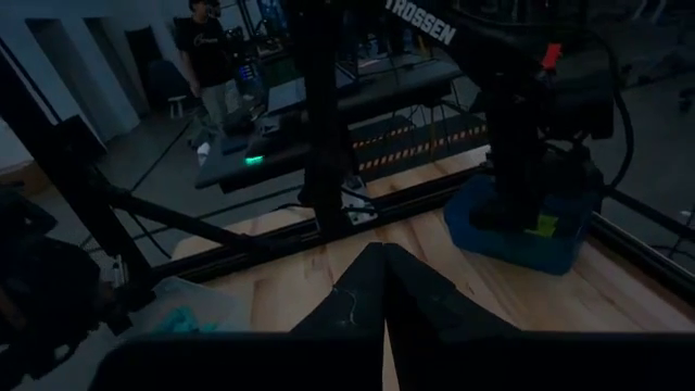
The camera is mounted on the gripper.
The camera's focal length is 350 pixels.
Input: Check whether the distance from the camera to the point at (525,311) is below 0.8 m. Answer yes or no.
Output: yes
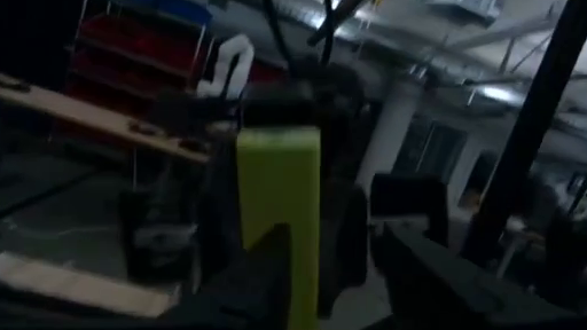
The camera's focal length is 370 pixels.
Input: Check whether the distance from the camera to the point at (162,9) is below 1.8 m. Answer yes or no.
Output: no
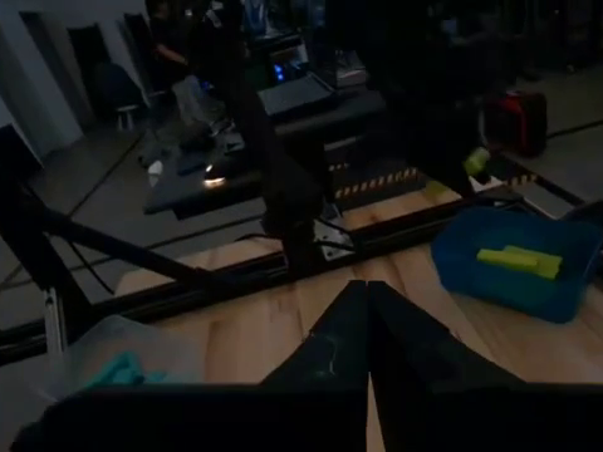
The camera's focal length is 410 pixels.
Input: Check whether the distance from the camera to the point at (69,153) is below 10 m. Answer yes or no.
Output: yes
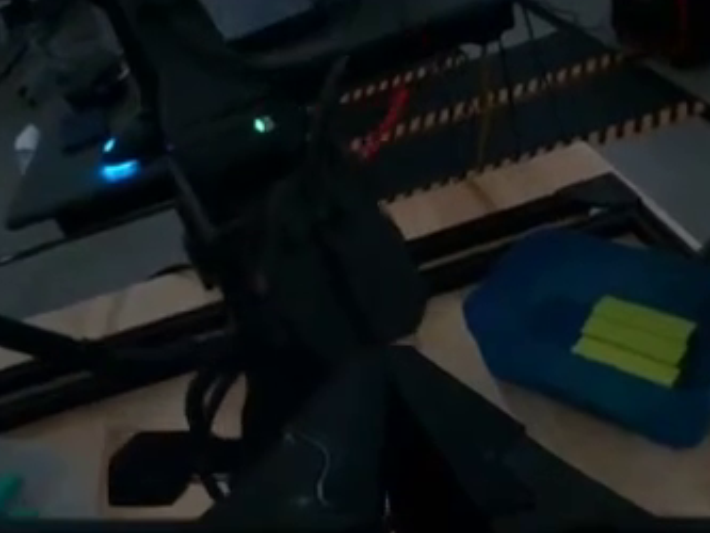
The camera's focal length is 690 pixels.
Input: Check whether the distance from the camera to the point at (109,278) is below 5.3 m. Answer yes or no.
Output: yes
